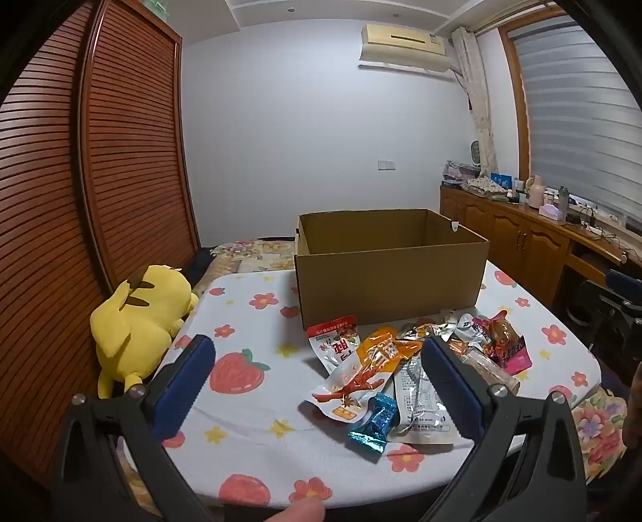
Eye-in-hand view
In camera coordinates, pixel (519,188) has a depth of 141cm.
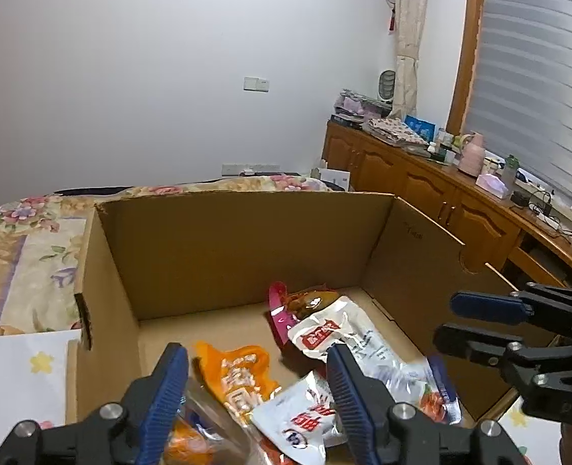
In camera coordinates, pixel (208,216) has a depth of 25cm.
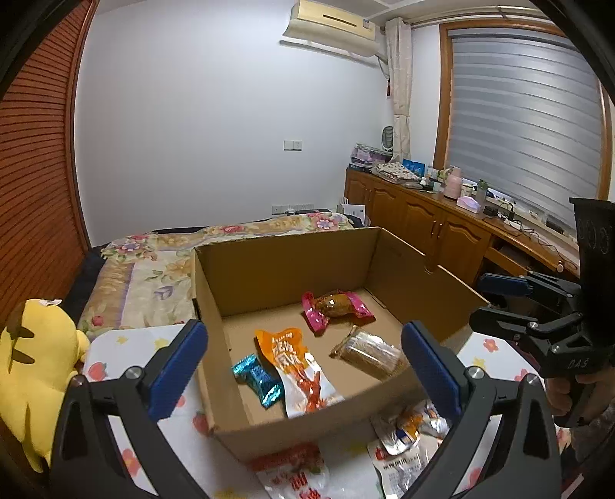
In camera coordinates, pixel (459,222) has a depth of 123cm.
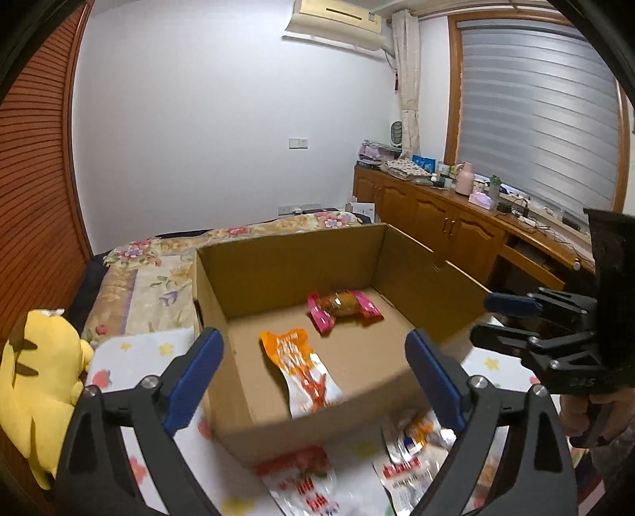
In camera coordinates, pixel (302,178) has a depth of 209cm.
